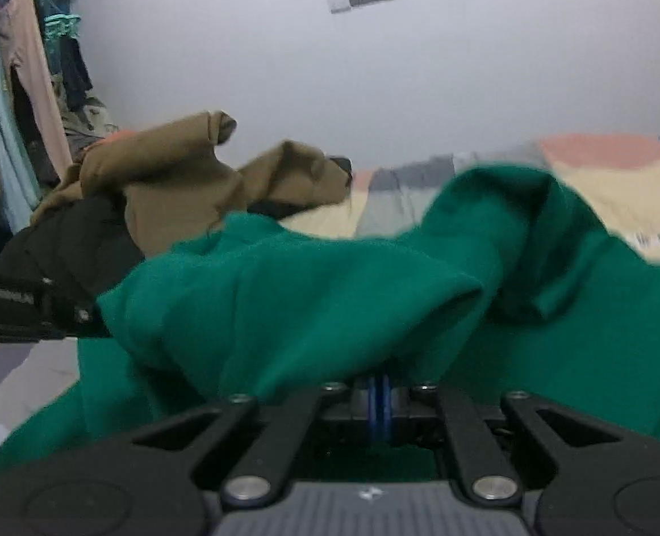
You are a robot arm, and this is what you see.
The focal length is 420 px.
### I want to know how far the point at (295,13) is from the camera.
160.7 cm

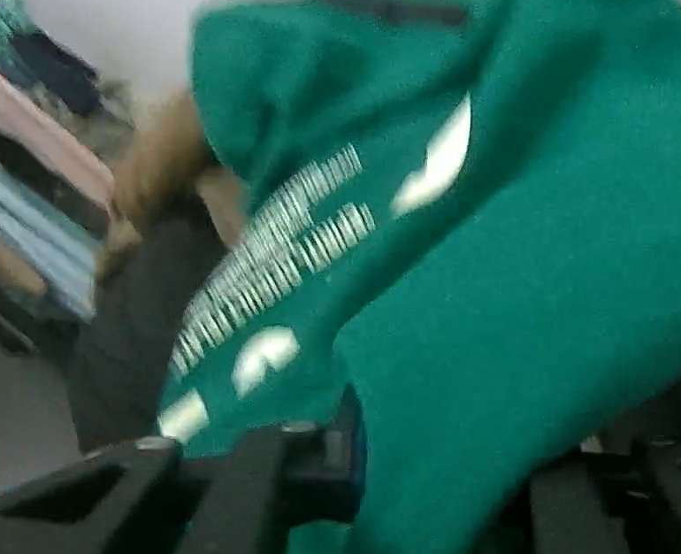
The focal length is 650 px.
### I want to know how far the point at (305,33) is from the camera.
43.7 cm

